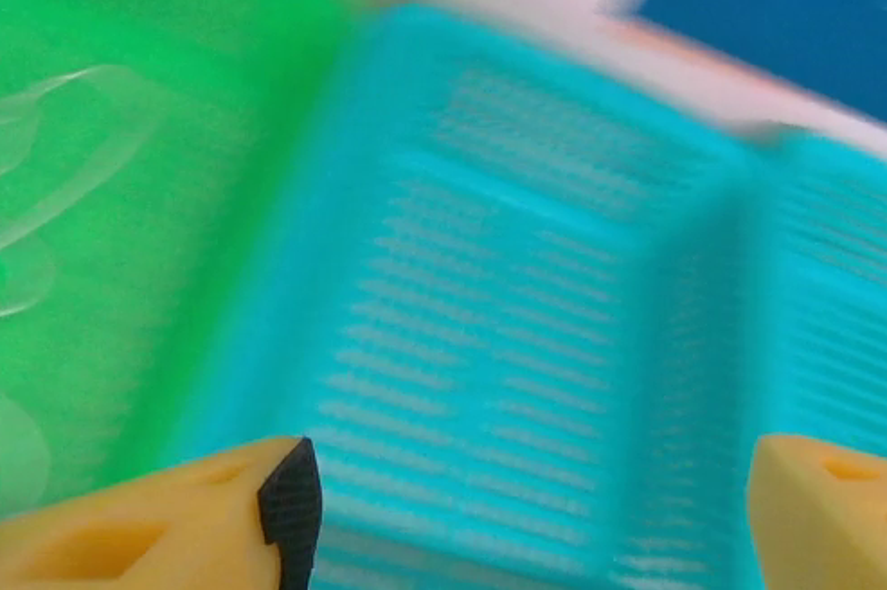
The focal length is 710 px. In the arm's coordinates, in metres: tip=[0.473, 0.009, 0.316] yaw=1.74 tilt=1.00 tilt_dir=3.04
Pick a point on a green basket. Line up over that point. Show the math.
Green basket: pixel (162, 47)
Where the gripper would land: (295, 559)
Gap right in the picture ~ -0.119 m
Gap up in the picture ~ 0.276 m
Picture right, in the arm's axes = (cos(yaw), sin(yaw)) = (cos(1.74), sin(1.74)) = (-0.168, 0.986)
Picture up, in the arm's axes = (-sin(yaw), cos(yaw)) = (-0.986, -0.168)
Move = gap right * picture right + gap up * picture up = -0.119 * (-0.168, 0.986) + 0.276 * (-0.986, -0.168) = (-0.252, -0.164) m
Goal = tip + move = (0.473, 0.009) + (-0.252, -0.164) = (0.221, -0.155) m
Length of the move = sqrt((-0.252)**2 + (-0.164)**2) = 0.301 m
Lined up before moving (within 0.02 m)? 0.301 >= 0.02, so no
